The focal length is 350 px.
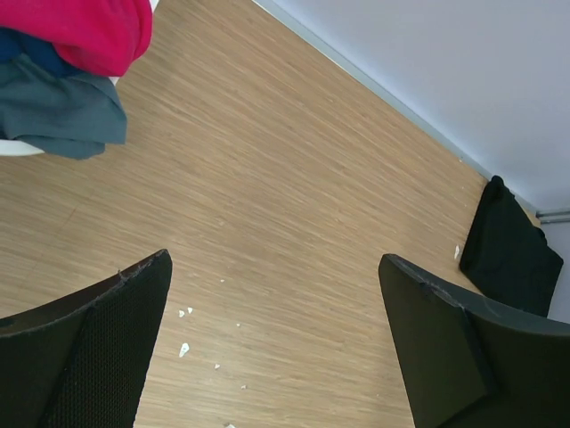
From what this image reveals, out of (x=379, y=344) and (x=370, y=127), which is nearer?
(x=379, y=344)

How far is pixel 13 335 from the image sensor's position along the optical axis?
2.44 inches

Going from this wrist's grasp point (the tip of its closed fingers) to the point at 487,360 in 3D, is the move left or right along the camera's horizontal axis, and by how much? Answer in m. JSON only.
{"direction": "right", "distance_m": 0.047}

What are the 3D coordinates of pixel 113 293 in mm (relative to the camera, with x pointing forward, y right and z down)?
(97, -48, 22)

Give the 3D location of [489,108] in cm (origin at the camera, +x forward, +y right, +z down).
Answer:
(60.9, 35.8, -18.9)

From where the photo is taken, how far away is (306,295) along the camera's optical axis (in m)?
0.49

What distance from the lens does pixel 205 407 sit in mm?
408

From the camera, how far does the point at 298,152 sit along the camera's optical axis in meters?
0.52

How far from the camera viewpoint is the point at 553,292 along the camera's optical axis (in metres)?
0.80

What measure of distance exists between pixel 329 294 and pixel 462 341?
1.441 feet

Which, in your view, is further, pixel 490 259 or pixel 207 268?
pixel 490 259

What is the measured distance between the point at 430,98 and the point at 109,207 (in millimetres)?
558

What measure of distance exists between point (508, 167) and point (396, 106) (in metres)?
0.32

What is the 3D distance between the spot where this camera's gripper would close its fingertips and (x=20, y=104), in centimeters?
27.4

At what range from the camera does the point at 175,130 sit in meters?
0.43

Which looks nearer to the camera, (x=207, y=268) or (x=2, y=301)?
(x=2, y=301)

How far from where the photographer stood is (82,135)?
28.8cm

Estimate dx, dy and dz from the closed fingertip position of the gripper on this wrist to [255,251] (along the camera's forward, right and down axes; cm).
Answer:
(31.4, -3.7, 2.9)

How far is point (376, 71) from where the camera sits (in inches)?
23.88

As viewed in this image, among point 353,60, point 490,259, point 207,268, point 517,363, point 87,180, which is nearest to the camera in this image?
point 517,363

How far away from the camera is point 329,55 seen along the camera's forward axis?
1.867ft

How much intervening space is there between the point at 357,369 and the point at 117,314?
1.632ft

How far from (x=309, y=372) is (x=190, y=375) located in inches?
6.60

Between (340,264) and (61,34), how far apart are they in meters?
0.43

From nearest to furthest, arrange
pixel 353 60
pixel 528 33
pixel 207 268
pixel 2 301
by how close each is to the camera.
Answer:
pixel 2 301 → pixel 207 268 → pixel 528 33 → pixel 353 60

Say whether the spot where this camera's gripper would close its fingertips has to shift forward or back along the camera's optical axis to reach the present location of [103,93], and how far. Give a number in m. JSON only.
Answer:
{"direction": "forward", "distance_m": 0.155}

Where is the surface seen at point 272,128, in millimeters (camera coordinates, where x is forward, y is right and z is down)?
(497, -20, -124)
